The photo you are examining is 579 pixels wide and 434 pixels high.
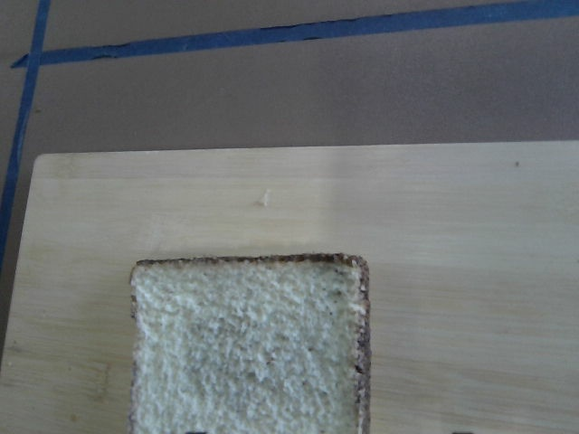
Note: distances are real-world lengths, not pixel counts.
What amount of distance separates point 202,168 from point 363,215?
3.31 inches

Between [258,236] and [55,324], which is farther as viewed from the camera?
[55,324]

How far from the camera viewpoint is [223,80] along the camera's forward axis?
23.5 cm

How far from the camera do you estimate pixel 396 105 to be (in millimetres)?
206

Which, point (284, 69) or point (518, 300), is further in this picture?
point (284, 69)

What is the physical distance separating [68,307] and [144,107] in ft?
0.388

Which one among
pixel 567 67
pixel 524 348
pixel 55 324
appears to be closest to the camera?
pixel 524 348

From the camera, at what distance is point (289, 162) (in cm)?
19.9

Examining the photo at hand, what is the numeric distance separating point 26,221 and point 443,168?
0.221 m

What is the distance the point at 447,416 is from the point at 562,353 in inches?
1.91

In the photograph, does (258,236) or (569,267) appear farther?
(258,236)

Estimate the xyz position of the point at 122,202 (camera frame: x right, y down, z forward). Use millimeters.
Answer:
(-87, -8, 219)

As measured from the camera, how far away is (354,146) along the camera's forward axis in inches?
7.60

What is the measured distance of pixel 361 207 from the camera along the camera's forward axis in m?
0.185

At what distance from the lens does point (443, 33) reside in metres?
0.208

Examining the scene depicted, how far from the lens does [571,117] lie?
0.185 m

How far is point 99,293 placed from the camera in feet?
0.696

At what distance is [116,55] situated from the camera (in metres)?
0.257

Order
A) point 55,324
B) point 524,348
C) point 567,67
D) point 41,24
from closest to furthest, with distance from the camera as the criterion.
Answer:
1. point 524,348
2. point 567,67
3. point 55,324
4. point 41,24

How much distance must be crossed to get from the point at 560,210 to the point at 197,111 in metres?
0.182

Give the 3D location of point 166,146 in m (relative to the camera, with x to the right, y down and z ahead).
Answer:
(-0.068, -0.039, 0.234)

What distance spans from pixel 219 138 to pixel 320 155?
0.205 feet

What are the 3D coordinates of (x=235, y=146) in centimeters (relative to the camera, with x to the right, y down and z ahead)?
(-2.8, -3.7, 22.3)
